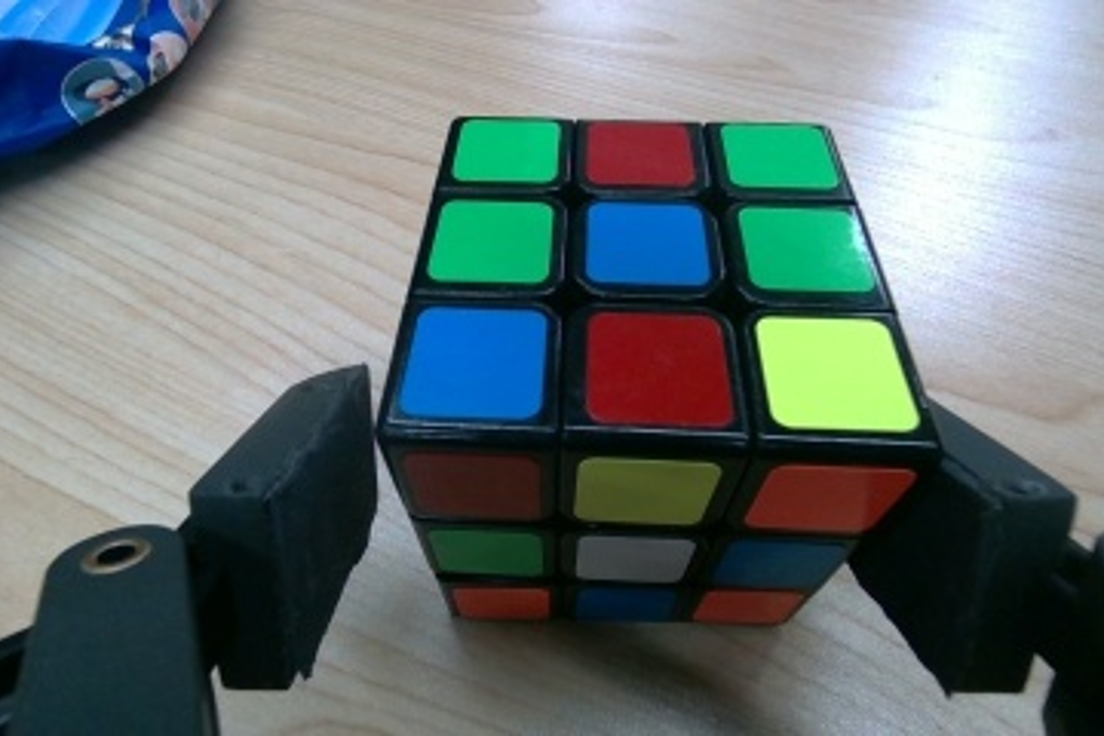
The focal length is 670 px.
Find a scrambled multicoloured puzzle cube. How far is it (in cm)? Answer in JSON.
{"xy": [654, 424], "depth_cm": 6.2}
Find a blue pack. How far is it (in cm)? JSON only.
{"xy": [13, 69], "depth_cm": 16.4}
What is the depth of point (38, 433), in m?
0.13
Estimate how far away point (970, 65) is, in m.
0.21
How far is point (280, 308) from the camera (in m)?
0.15
